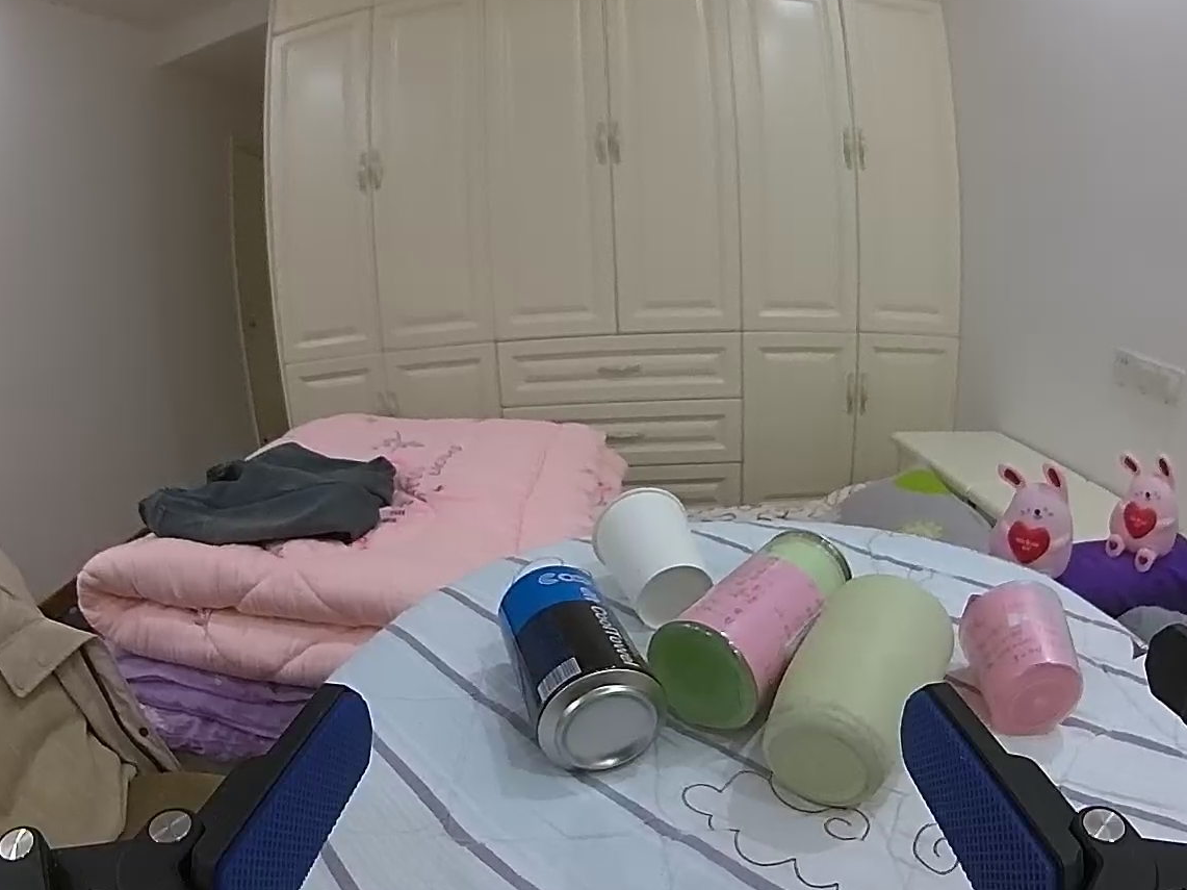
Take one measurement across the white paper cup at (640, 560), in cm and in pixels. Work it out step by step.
Physical size ≈ 6.2 cm
Edges: (611, 577), (692, 531)
Size in pixels = √((692 - 611)² + (577 - 531)²) = 93 px
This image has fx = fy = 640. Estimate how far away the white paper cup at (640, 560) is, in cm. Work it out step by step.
Distance = focal length × physical size / size in pixels = 640 × 6.2 / 93 = 42.7 cm
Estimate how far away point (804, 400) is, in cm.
207.2
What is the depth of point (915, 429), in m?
2.10
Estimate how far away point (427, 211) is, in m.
1.85
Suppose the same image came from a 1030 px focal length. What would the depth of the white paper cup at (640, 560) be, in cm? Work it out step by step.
Distance = focal length × physical size / size in pixels = 1030 × 6.2 / 93 = 68.7 cm
